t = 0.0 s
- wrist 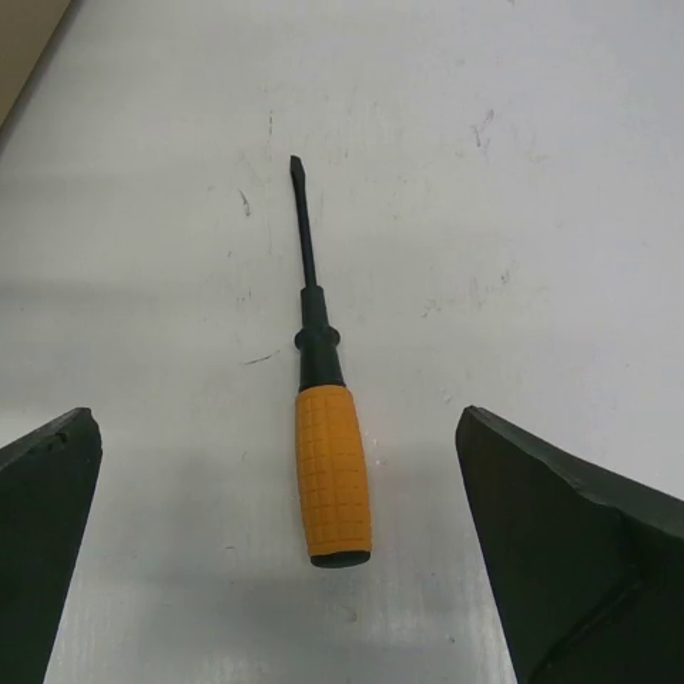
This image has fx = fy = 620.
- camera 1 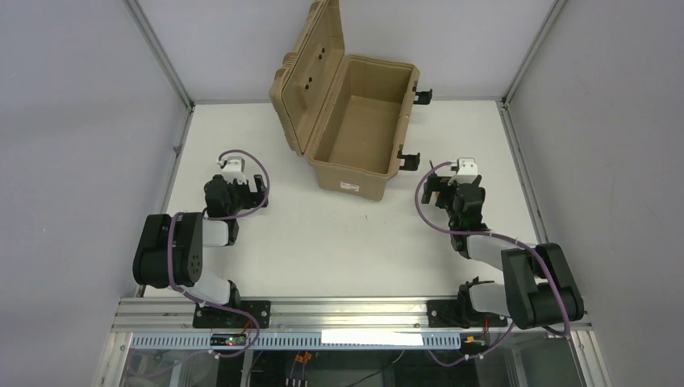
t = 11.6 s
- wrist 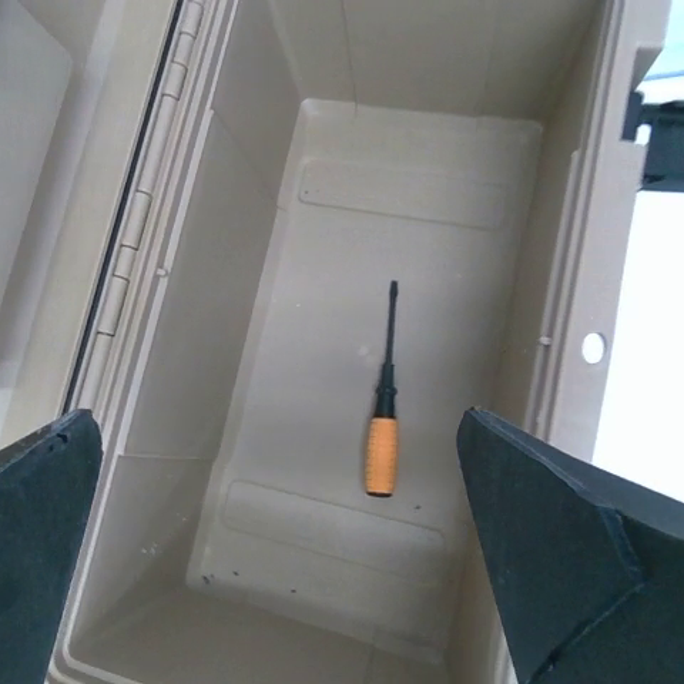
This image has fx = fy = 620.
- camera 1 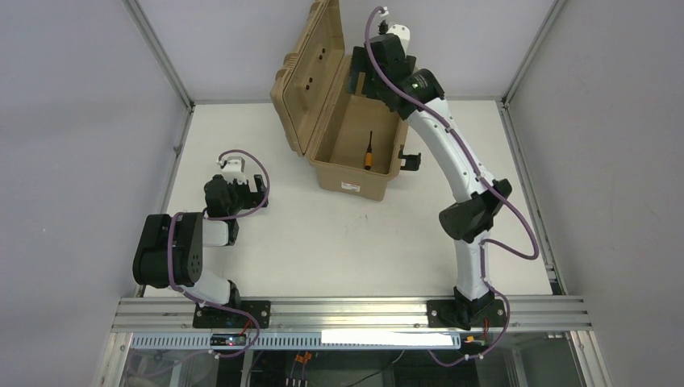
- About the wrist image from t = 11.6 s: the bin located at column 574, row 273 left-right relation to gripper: right
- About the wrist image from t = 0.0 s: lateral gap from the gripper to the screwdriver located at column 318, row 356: right by 1.2 cm
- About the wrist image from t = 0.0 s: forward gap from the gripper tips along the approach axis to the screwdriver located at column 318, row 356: 5.3 cm
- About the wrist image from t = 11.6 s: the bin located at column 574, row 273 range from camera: 28.9 cm
